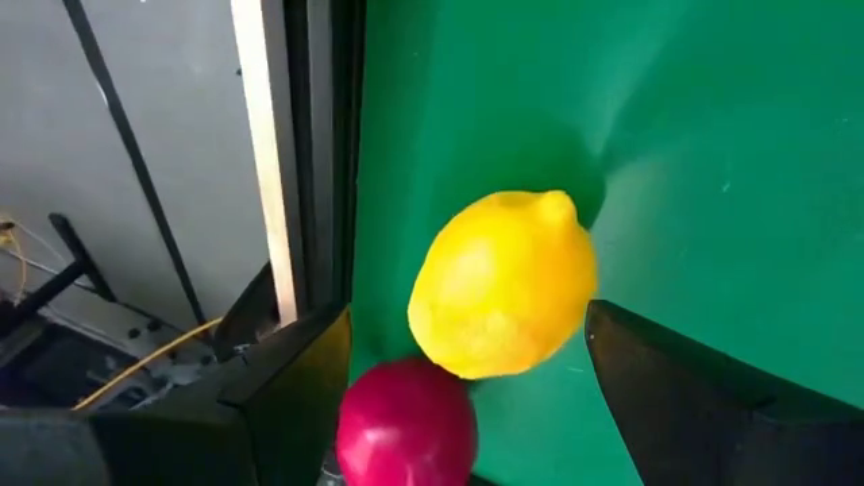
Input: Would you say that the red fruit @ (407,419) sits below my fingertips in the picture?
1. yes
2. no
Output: 1
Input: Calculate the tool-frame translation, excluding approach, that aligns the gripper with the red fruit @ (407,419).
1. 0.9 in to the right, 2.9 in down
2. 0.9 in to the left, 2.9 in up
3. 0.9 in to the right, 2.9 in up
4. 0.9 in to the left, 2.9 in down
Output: 4
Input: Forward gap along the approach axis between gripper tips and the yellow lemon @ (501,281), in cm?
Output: 0.5 cm
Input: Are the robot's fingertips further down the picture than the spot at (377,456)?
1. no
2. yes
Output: 1
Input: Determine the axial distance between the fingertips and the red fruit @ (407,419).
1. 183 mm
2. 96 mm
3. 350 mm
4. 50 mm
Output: 4
